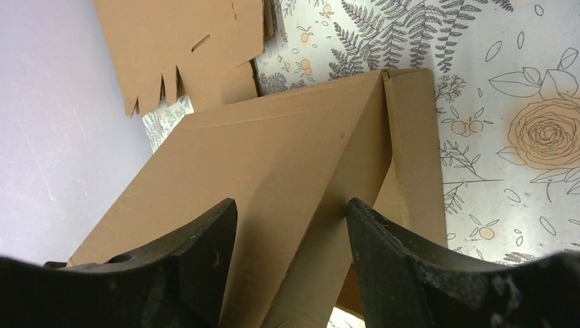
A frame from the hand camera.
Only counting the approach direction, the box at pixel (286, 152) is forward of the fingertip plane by 32 millimetres.
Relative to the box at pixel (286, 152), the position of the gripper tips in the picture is lower.
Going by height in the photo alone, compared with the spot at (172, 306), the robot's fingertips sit higher.
